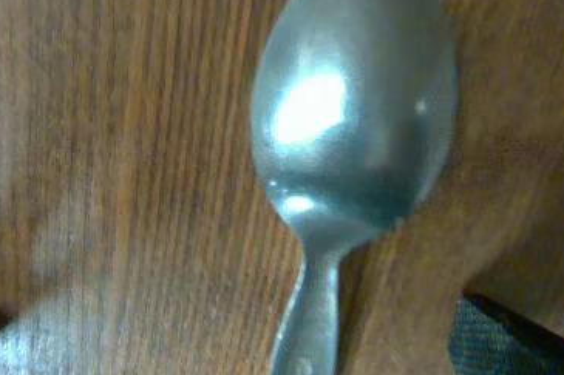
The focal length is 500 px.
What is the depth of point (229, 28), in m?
0.079
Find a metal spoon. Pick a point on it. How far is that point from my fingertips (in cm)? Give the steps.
Where the fingertips would meet: at (213, 325), depth: about 9.5 cm
Metal spoon: at (356, 82), depth: about 7.7 cm
Ahead = object depth - fingertip depth = 7.7 - 9.5 = -1.8 cm
Right of the fingertips: about 2.2 cm
Down from the fingertips: about -4.4 cm
Straight-line distance = sqrt(ahead^2 + right^2 + down^2) = sqrt((-1.8)^2 + 2.2^2 + (-4.4)^2) = 5.2 cm
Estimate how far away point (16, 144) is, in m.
0.086
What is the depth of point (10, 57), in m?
0.081
